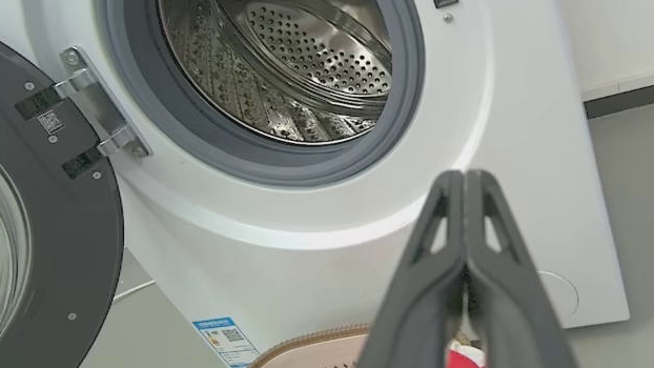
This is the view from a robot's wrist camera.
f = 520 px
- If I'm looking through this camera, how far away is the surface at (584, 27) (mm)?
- 956 mm.
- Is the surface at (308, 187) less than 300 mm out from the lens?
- No.
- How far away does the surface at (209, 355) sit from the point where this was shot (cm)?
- 100.1 cm.
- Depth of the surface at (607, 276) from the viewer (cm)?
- 56.3 cm.
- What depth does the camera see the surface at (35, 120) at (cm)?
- 59.8 cm.
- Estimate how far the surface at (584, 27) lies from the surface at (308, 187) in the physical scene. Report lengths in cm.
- 70.0 cm.
